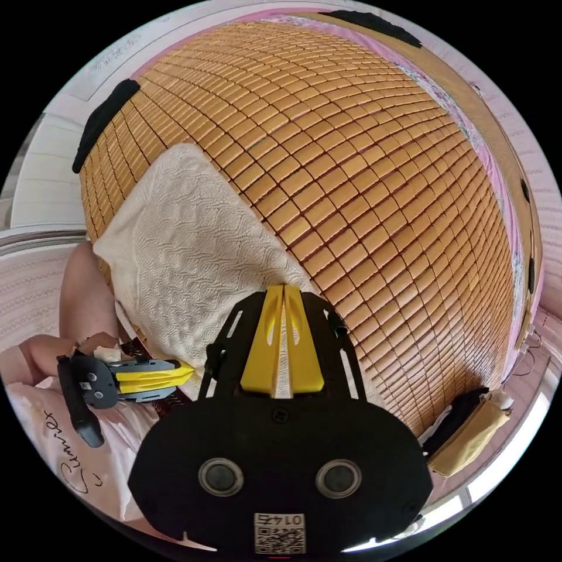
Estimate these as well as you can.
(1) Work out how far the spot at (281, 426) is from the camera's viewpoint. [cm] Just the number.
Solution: 4.1
